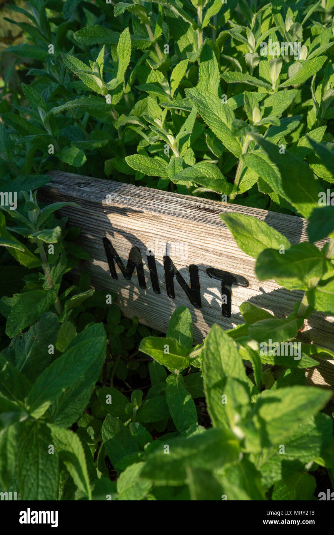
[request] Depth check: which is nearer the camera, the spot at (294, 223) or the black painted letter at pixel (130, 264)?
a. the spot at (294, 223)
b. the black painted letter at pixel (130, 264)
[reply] a
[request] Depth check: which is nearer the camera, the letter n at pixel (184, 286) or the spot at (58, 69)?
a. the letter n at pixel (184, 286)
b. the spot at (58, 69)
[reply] a
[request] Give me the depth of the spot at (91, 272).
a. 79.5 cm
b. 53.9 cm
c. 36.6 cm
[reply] b
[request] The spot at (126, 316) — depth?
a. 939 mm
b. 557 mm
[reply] b
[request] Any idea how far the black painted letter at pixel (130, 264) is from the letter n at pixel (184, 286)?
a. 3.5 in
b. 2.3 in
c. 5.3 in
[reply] b
